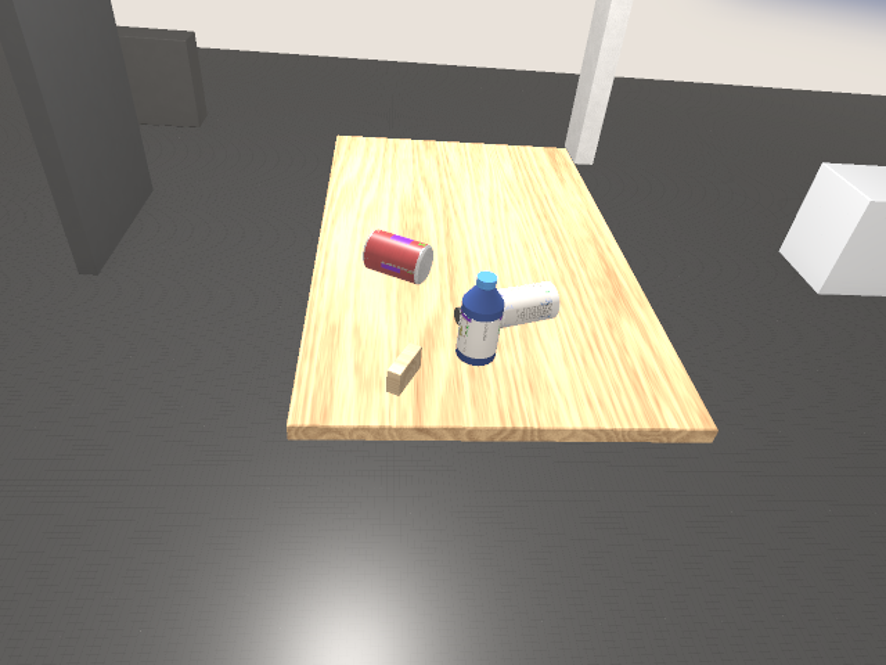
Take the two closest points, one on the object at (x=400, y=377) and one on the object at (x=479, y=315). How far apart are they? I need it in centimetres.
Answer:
about 6.5 cm
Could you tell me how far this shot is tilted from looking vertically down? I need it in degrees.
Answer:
about 51°
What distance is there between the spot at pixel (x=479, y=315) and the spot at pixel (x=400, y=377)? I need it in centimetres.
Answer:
about 14.6 cm
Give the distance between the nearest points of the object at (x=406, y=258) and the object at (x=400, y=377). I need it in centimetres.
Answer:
about 18.9 cm
